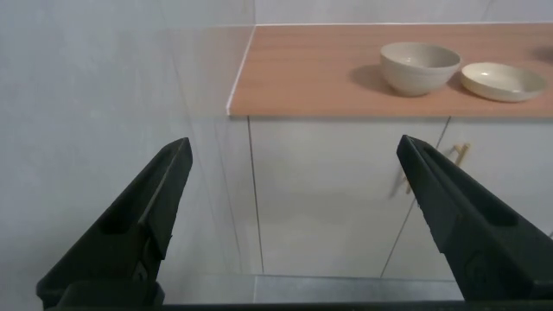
Q1. Does the spot at pixel 296,292 lie beyond 200 cm of the camera? Write 1 for yes and 0 for no.
A1. 0

Q2. Does the spot at pixel 492,31 lie beyond 40 cm of the camera? Write 1 for yes and 0 for no.
A2. 1

Q3. Does the spot at pixel 282,293 lie beyond 160 cm of the camera? Write 1 for yes and 0 for no.
A3. 0

Q4. Does the spot at pixel 284,54 lie beyond 100 cm of the camera? Write 1 for yes and 0 for no.
A4. 0

